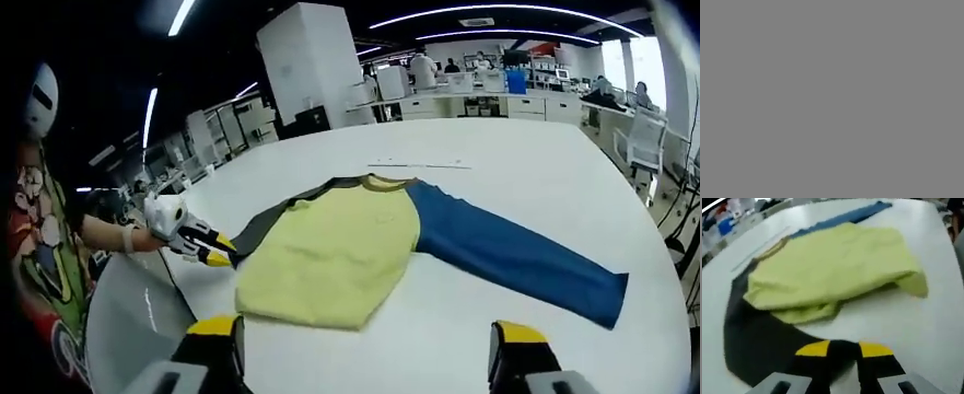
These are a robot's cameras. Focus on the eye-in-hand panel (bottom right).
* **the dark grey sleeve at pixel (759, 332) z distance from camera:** 17.4 cm
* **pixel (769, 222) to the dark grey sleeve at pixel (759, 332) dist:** 84.9 cm
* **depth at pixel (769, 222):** 75.4 cm
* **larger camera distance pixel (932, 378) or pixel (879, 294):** pixel (879, 294)
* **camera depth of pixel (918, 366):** 10.4 cm
